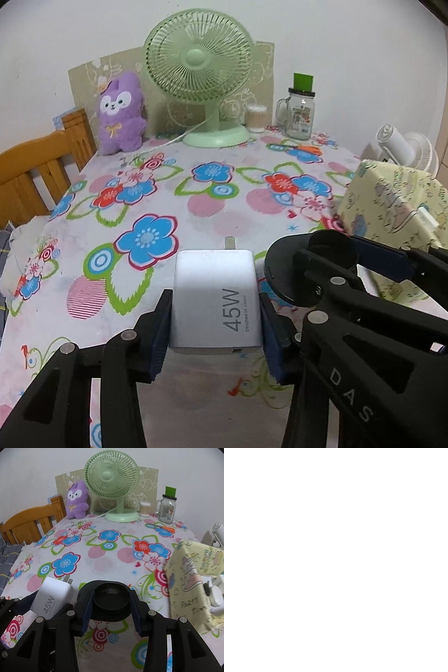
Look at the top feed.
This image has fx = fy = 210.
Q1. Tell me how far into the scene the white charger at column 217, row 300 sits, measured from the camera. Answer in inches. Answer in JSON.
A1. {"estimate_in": 3.9}

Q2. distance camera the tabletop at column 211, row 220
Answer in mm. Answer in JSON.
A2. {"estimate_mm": 277}

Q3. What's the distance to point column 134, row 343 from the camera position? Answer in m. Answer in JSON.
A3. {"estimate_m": 0.064}

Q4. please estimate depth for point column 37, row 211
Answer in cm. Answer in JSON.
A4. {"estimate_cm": 59.0}

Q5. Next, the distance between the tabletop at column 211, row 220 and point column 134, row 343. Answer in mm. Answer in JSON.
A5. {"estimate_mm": 218}

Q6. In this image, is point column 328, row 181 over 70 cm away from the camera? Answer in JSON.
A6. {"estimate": false}

